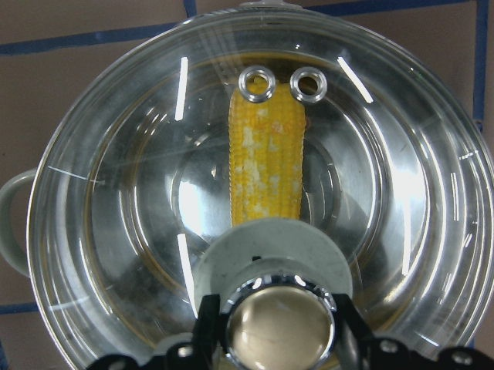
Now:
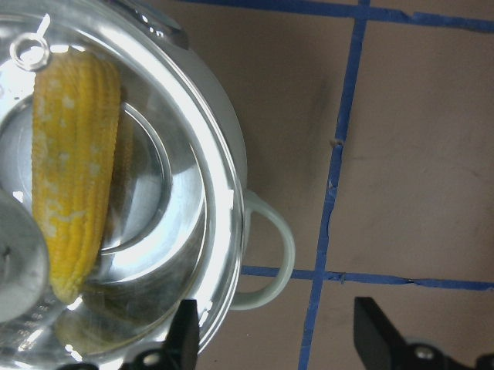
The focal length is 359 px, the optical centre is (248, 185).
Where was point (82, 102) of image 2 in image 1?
[288, 125]
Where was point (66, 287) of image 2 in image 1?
hidden
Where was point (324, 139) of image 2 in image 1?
hidden
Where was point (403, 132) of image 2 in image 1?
out of view
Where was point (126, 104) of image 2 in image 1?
hidden
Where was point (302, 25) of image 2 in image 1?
[427, 18]
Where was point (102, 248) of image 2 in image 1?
hidden
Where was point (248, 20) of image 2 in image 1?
[376, 24]
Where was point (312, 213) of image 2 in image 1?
hidden
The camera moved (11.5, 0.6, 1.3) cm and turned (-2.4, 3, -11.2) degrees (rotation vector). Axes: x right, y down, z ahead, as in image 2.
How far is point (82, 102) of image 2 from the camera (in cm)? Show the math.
Same point in image 1: (288, 125)
Lens distortion: small
Without the rotation = (288, 125) rotated by (2.4, -3, 11.2) degrees = (282, 117)
Disparity in x = 282 - 82 = 200 px
Pixels from centre = 282 - 248 = 34 px
Depth = (focal length * move right - pixels from centre * move ahead) / disparity = (359 * 11.5 - 34 * 1.3) / 200 = (4128.5 - 44.2) / 200 = 4084.3 / 200 = 20.4 cm
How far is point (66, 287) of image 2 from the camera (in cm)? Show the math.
Same point in image 1: hidden, so can't triangulate
Depth by eye ≈ 25.8 cm
